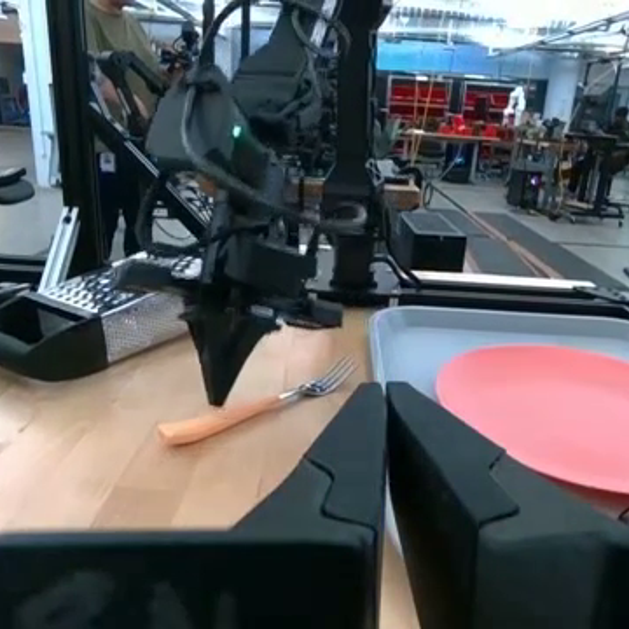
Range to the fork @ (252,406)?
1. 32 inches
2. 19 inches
2
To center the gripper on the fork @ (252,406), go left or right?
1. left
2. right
1
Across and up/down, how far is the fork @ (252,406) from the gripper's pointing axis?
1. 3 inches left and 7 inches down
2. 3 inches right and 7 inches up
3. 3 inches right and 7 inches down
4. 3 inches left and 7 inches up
1
